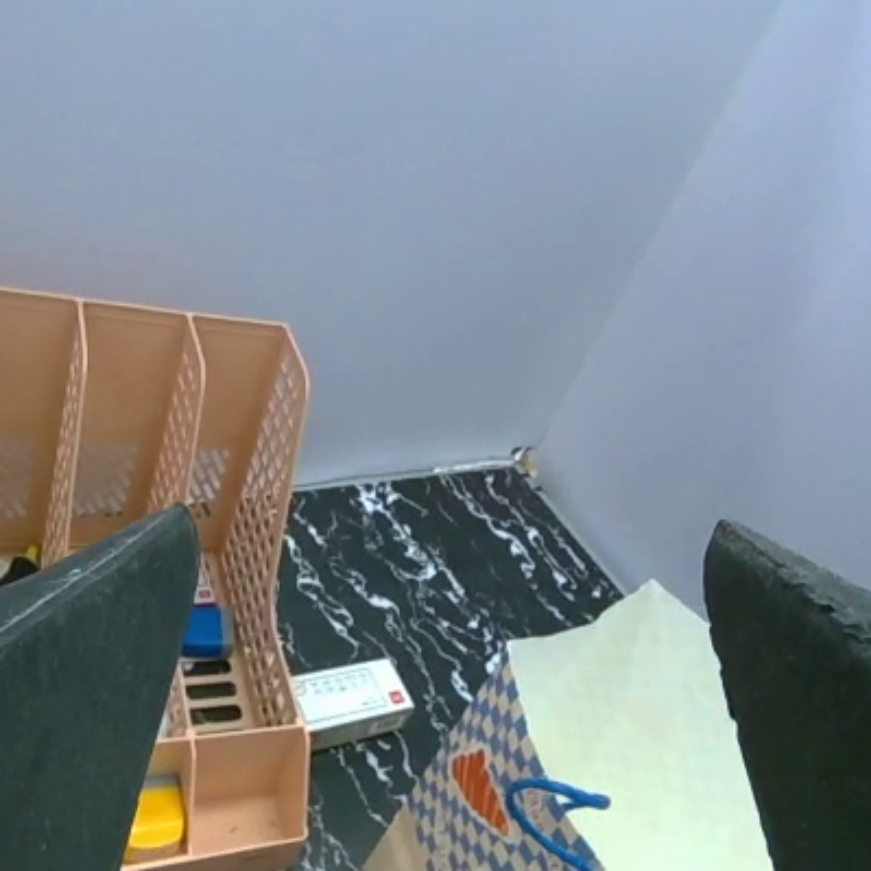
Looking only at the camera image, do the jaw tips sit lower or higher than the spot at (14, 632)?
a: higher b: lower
a

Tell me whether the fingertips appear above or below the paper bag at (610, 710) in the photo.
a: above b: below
a

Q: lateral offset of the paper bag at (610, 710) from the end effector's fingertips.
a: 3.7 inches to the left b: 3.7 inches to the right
b

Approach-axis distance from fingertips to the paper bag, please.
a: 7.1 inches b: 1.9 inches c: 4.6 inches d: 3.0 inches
c

